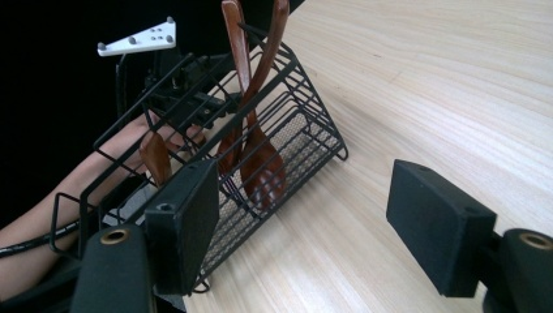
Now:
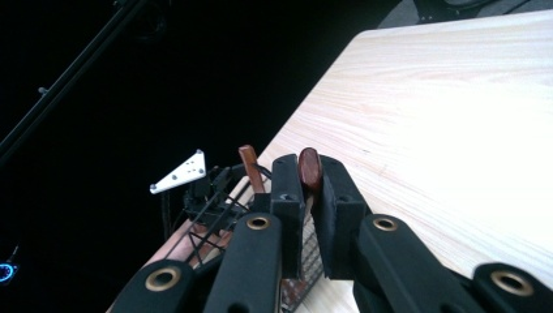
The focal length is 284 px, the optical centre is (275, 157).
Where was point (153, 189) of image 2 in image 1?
[101, 50]
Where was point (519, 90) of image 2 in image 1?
out of view
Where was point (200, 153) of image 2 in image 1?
[171, 22]
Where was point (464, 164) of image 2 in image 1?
[503, 74]
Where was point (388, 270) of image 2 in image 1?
on the gripper
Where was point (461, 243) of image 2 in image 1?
[482, 160]
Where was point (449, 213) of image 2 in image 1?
[473, 127]
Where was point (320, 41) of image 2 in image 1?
out of view
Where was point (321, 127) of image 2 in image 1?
[324, 28]
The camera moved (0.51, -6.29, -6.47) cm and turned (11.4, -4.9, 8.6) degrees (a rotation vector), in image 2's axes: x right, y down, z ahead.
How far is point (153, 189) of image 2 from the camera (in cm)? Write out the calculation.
In image 1: (101, 50)
Lens distortion: small
Corrected for the turn = (101, 50) rotated by (-11.4, 4.9, -8.6) degrees = (131, 137)
Shift in y = 137 - 189 = -52 px
Pixels from centre = 137 - 157 = -20 px
Depth = (focal length · move down - pixels from centre · move ahead) / shift = (284 · (-6.29) - (-20) · (-6.47)) / (-52) = (-1786.36 - 129.4) / (-52) = -1915.76 / (-52) = 36.8 cm
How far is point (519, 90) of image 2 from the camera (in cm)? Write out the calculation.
In image 1: out of view, so can't triangulate
Depth by eye ≈ 31.4 cm
